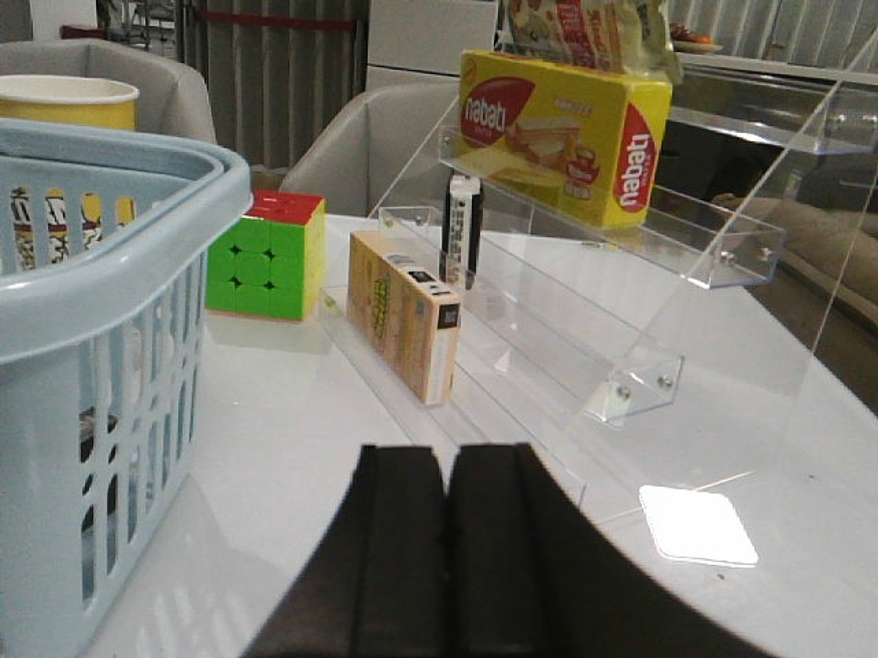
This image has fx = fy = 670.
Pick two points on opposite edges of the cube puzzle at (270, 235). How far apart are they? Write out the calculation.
Physical size ≈ 11.9 cm
Edge pixels: (261, 316), (275, 191)
Size in pixels = √((275 - 261)² + (316 - 191)²) = 126 px
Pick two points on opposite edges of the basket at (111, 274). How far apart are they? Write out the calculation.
Physical size ≈ 22.7 cm
Edge pixels: (126, 130), (126, 581)
Size in pixels = 581 - 130 = 451 px
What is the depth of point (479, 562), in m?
0.08
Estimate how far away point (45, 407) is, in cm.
20.8
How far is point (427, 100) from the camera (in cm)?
105.1
